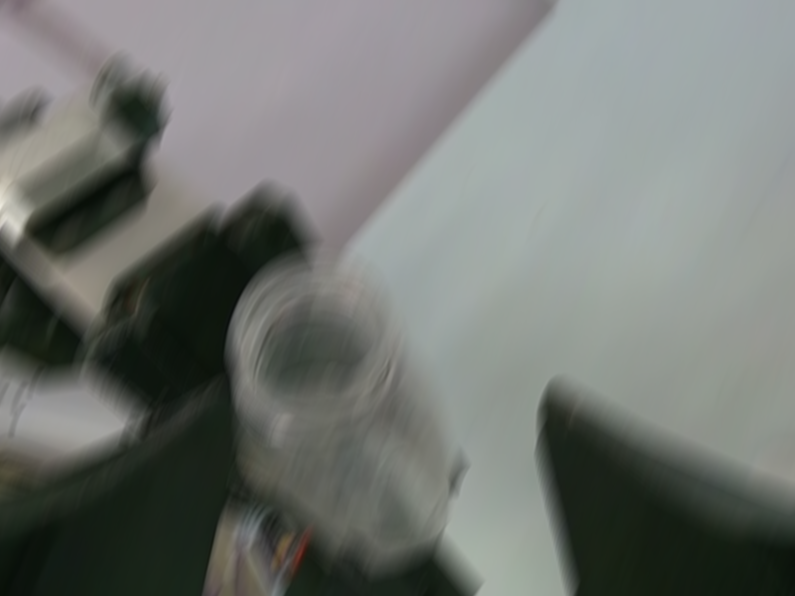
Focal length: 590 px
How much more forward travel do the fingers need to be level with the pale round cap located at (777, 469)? Close to 9.8 centimetres.
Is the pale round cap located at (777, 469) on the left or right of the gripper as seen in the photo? Hmm, right.
